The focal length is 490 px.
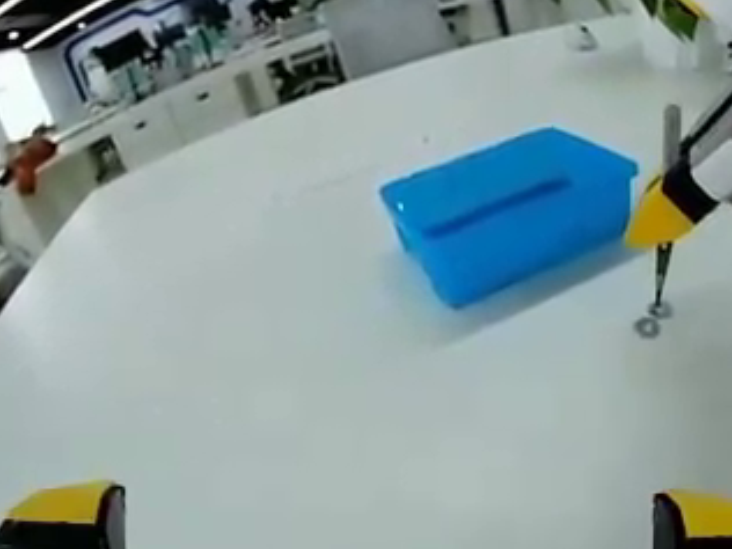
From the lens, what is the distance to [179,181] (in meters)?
0.820

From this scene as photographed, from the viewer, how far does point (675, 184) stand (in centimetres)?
19.7

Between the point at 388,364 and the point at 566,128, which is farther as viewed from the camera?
the point at 566,128

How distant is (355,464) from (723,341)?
0.217 meters

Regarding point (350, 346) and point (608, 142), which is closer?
point (350, 346)

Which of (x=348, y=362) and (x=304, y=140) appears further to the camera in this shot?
(x=304, y=140)

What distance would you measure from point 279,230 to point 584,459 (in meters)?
0.390

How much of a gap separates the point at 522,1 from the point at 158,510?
12.004 ft

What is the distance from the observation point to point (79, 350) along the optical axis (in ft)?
1.427

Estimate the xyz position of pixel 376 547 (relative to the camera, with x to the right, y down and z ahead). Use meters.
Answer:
(0.003, 0.126, 0.201)

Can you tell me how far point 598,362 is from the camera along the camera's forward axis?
0.809 ft

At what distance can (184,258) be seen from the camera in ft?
1.745

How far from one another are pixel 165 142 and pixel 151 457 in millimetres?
2577

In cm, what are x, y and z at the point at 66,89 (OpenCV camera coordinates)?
(-395.5, -235.7, 518.3)

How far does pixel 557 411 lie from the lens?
0.760 ft

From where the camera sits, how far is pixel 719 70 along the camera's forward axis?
0.562 m

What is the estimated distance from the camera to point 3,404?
39.7 cm

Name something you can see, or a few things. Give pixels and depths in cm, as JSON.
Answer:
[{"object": "tweezers", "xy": [661, 276], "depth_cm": 24.8}, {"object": "worktop", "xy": [318, 422], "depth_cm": 27.8}, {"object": "blue container", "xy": [515, 211], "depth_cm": 39.3}]
